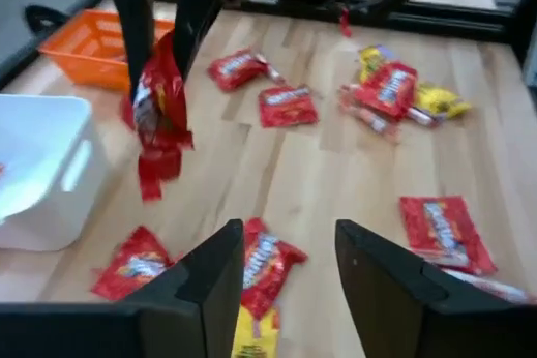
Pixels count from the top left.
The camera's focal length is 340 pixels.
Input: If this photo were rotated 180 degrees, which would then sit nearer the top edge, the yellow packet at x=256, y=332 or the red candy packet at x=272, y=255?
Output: the yellow packet
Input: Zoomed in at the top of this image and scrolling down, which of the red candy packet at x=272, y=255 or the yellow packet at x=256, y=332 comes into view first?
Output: the red candy packet
